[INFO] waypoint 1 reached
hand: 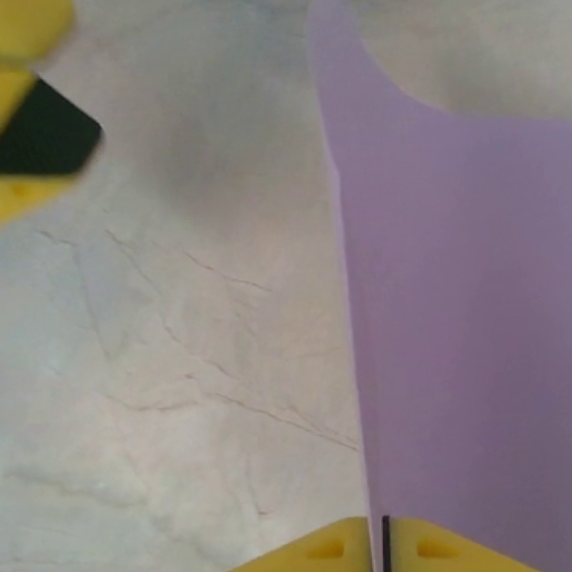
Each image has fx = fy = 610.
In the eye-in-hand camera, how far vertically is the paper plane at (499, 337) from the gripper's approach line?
0.3 inches up
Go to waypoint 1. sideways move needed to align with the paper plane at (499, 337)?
1.0 inches to the right
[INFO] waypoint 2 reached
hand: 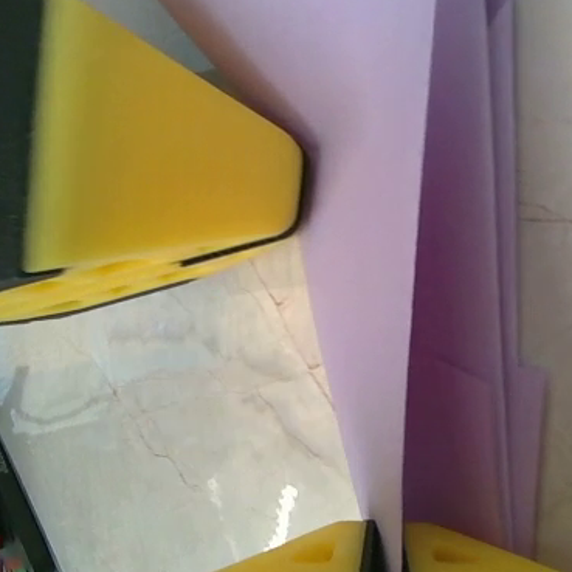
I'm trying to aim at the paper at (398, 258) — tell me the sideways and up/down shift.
0.1 inches to the right; 1.7 inches up
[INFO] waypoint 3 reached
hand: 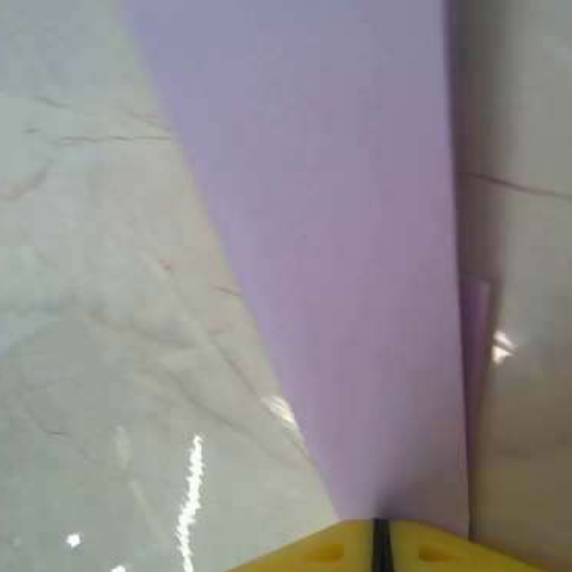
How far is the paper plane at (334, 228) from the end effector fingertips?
about 1.9 inches
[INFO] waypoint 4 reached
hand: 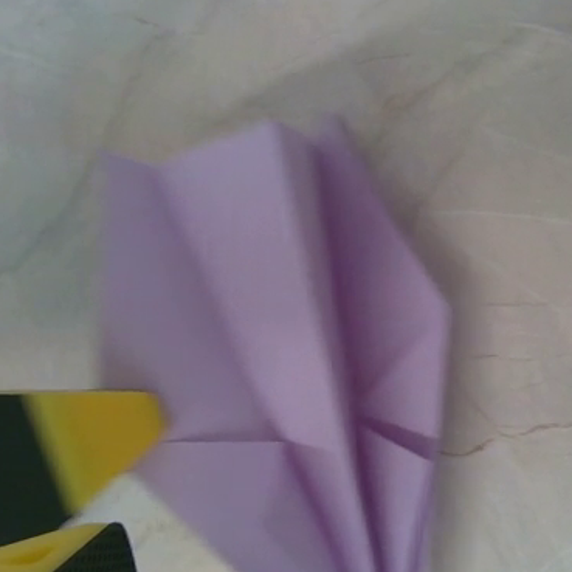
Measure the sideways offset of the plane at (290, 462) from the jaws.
1.1 inches to the left
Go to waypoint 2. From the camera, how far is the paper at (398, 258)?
about 3.4 inches
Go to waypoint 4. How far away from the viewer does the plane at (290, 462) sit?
about 7.6 inches
